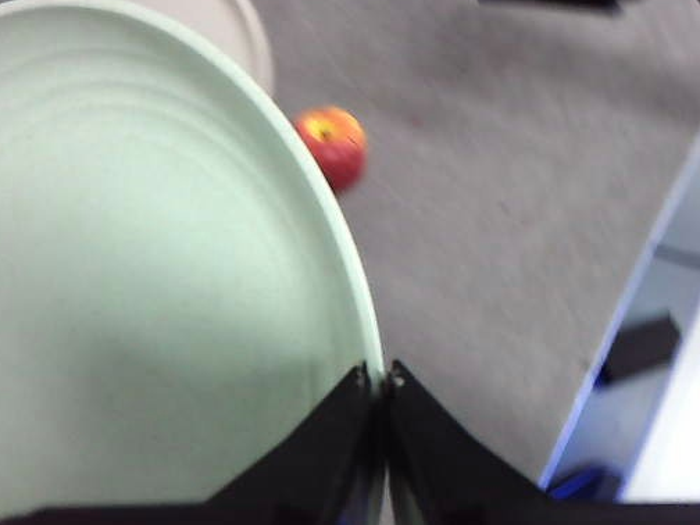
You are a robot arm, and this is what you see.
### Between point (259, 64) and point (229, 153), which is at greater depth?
Point (259, 64).

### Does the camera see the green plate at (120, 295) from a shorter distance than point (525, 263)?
Yep.

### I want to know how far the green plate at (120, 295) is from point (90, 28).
0.065 metres.

